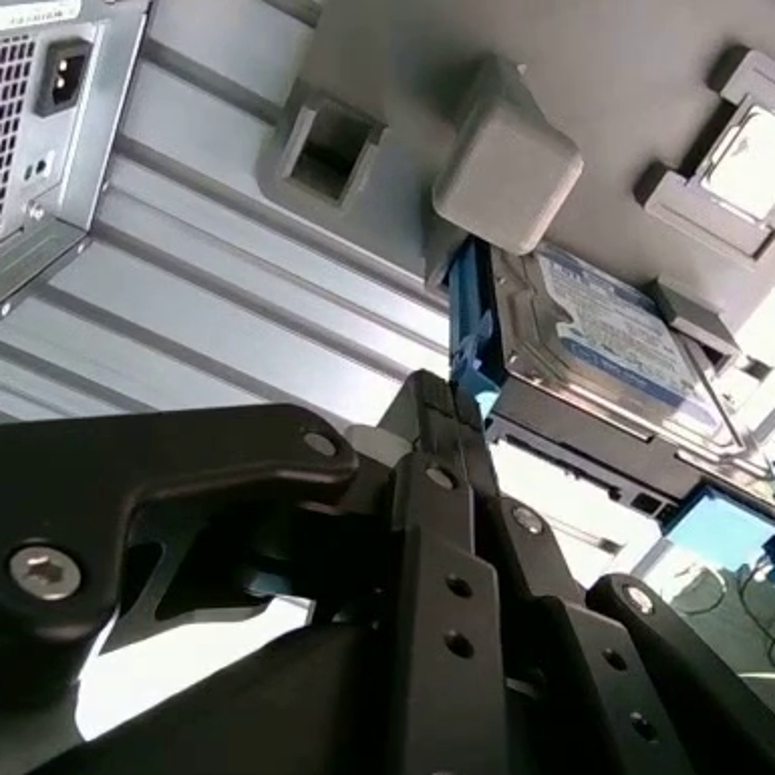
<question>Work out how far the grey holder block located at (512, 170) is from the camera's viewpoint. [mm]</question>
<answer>191 millimetres.</answer>
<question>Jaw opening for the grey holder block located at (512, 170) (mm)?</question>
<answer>30 millimetres.</answer>
